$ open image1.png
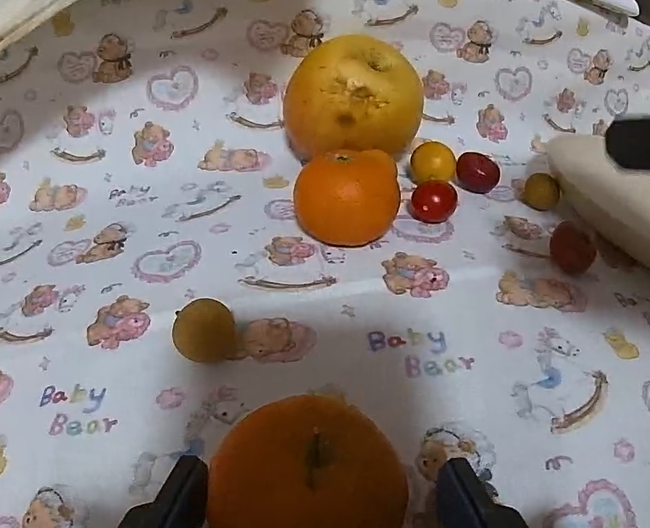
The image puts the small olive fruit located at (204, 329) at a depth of 0.146 m.
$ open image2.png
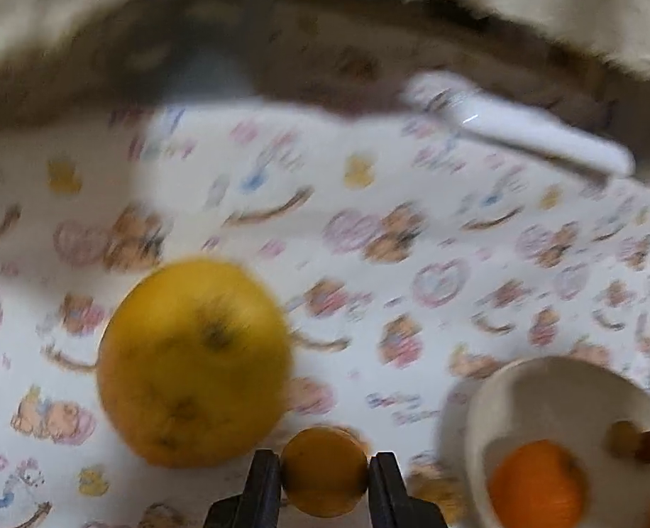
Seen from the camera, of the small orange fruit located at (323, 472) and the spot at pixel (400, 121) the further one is the spot at pixel (400, 121).
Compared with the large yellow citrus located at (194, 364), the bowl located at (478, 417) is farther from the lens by 0.057 m.
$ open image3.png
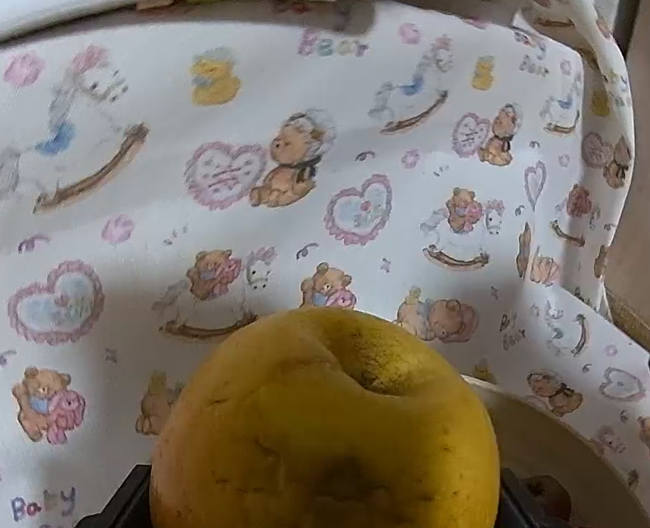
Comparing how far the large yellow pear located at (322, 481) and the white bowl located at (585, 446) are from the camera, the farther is the white bowl.
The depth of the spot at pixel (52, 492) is 0.125 m.
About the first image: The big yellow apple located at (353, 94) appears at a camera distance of 0.234 m.
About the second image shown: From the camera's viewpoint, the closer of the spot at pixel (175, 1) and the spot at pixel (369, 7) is the spot at pixel (175, 1).
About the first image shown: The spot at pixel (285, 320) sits 0.173 m from the camera.
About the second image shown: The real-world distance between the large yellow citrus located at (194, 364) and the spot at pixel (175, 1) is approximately 0.150 m.
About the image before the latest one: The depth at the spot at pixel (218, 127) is 0.175 m.
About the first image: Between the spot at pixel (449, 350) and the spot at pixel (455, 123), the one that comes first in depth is the spot at pixel (449, 350).
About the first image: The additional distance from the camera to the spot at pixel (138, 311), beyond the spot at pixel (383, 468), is 0.091 m.
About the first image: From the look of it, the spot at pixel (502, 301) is 0.181 m from the camera.
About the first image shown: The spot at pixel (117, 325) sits 0.172 m from the camera.
